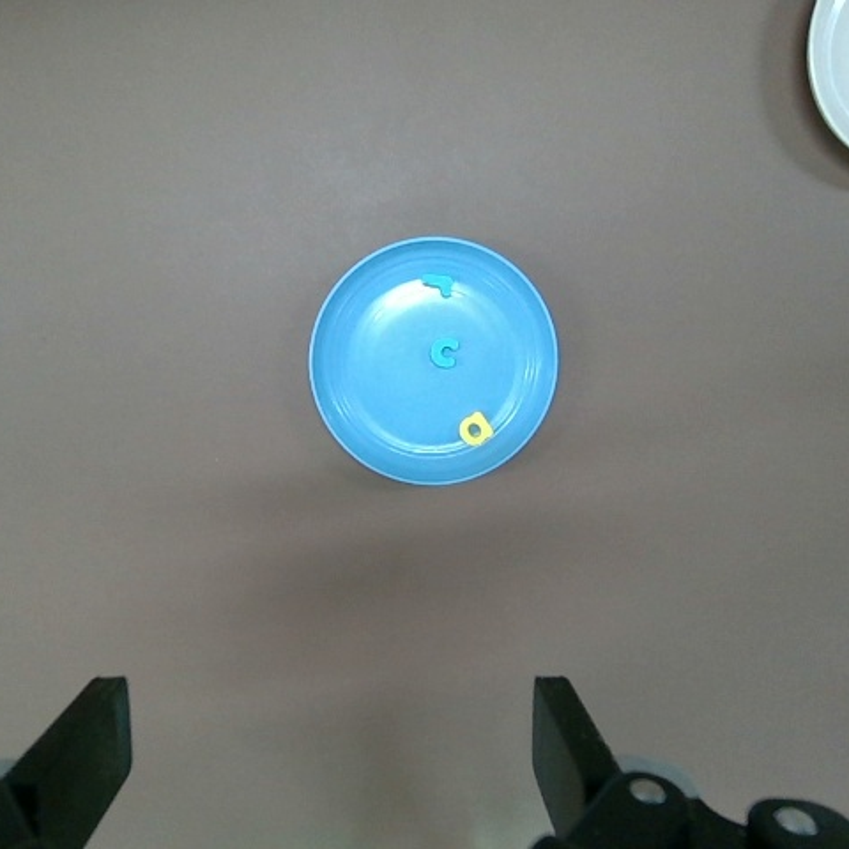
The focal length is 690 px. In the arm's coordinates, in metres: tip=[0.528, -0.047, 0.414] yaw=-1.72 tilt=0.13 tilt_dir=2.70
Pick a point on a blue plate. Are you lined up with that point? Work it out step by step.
Blue plate: at (368, 375)
Going straight down, the gripper lands at: (382, 402)
Gap right in the picture ≈ -0.010 m
Gap up in the picture ≈ 0.023 m
Picture right, in the arm's axes = (cos(yaw), sin(yaw)) = (cos(-1.72), sin(-1.72)) = (-0.149, -0.989)
Picture up, in the arm's axes = (-sin(yaw), cos(yaw)) = (0.989, -0.149)
Move = gap right * picture right + gap up * picture up = -0.010 * (-0.149, -0.989) + 0.023 * (0.989, -0.149) = (0.024, 0.006) m
Goal = tip + move = (0.528, -0.047) + (0.024, 0.006) = (0.552, -0.041) m
Length of the move = sqrt(0.024^2 + 0.006^2) = 0.025 m
Lined up (within 0.02 m)? 0.025 >= 0.02, so no
